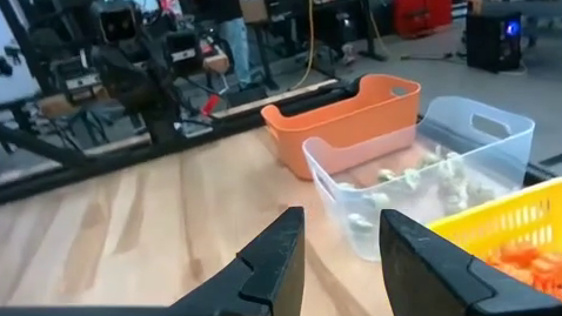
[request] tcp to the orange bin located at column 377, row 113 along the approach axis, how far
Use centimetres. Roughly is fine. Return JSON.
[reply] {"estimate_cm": 38}
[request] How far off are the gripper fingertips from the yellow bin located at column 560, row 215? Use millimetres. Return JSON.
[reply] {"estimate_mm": 268}
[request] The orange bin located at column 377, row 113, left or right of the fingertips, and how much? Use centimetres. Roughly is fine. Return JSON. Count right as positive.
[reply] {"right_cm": 7}
